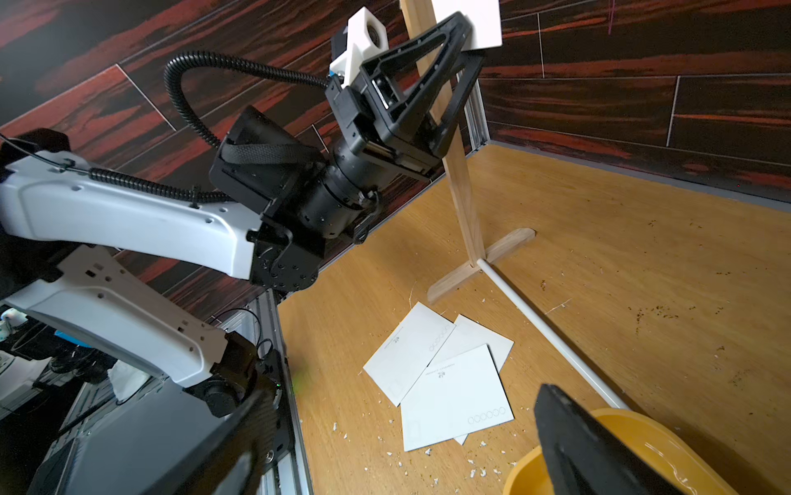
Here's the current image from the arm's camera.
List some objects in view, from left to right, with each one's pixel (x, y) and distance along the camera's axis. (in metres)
1. white rod: [598, 385], 0.315 m
2. yellow plastic bowl: [657, 446], 0.247 m

